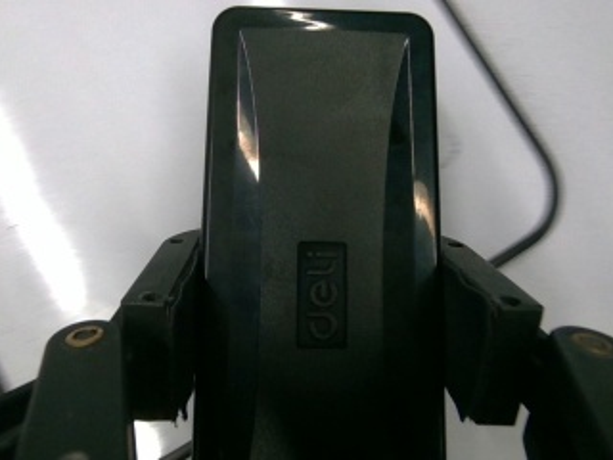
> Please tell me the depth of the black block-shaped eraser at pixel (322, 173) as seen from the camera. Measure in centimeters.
approx. 7.6 centimetres
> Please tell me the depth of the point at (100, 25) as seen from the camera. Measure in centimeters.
approx. 11.4 centimetres
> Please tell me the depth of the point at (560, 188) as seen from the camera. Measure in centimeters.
approx. 13.1 centimetres
